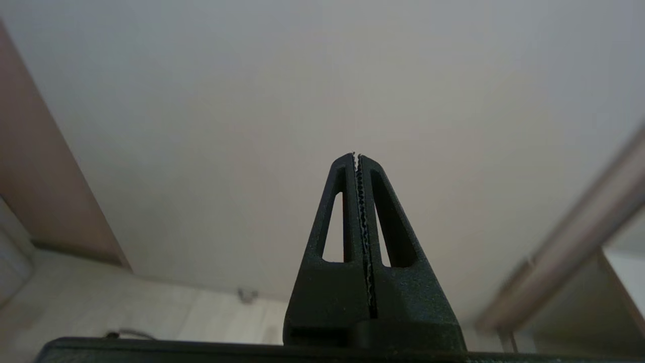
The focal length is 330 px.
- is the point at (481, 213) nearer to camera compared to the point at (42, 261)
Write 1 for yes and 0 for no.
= 1
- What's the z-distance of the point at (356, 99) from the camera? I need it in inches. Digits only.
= 18.6
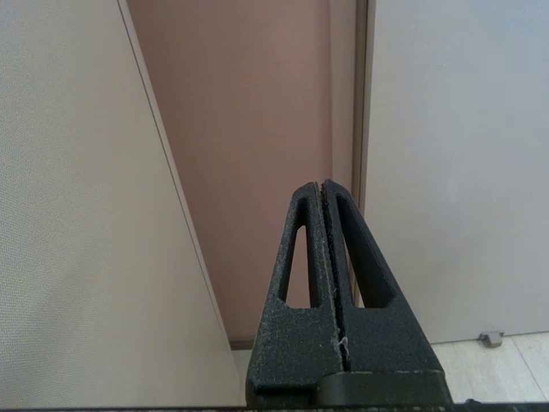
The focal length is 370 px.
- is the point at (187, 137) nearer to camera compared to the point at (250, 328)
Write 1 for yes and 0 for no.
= 1
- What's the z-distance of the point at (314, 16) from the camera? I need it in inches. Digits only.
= 19.9
